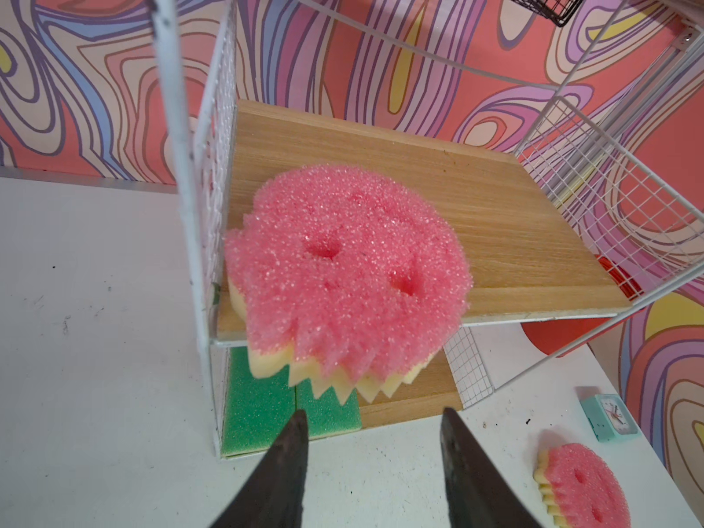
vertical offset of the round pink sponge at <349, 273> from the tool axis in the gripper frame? Up by 3.2 cm
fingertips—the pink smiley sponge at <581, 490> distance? 41.7 cm
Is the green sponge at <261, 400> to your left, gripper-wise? Yes
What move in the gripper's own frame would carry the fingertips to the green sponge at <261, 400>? Left by 11.5 cm; down by 17.0 cm; forward by 14.7 cm
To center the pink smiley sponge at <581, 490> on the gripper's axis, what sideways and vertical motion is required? Right by 25.0 cm; down by 30.5 cm
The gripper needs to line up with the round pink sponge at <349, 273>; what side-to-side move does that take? Left by 0.9 cm
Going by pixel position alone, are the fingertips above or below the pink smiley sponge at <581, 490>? Above
